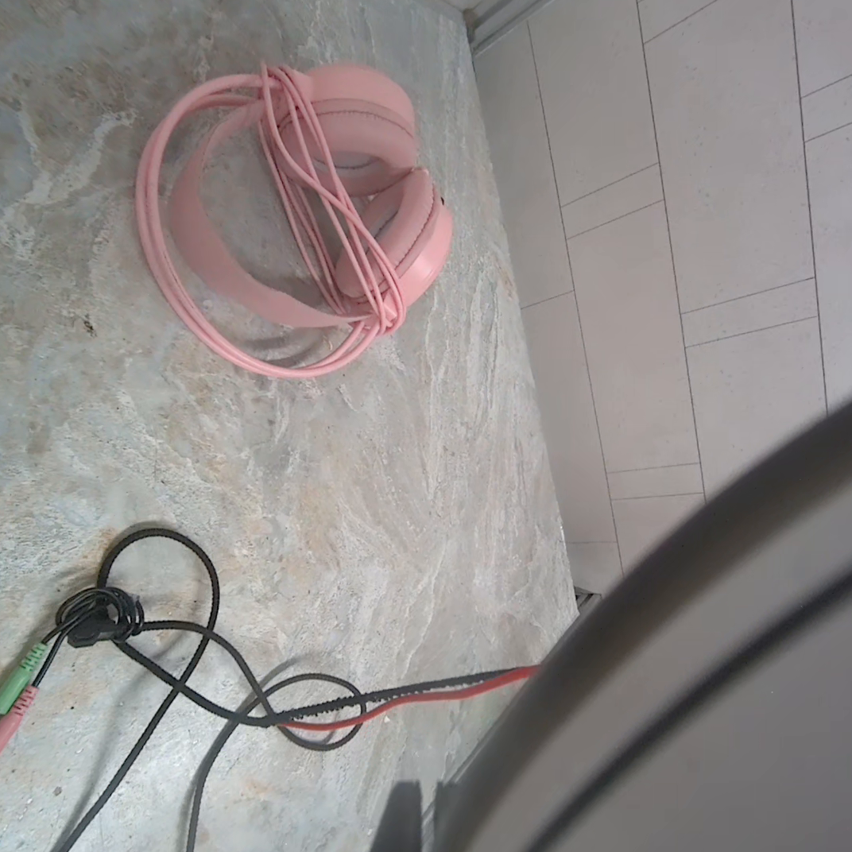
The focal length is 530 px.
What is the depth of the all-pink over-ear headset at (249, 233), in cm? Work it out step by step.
Physical size ≈ 20.9 cm
Opposite edges: (151, 269), (425, 170)
Size in the image = √((425 - 151)² + (269 - 170)²) = 291 px
Depth = focal length · physical size / size in the image = 530 · 20.9 / 291 = 38.1 cm
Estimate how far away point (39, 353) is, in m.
0.285
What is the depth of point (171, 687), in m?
0.328
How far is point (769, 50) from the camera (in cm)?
52.6
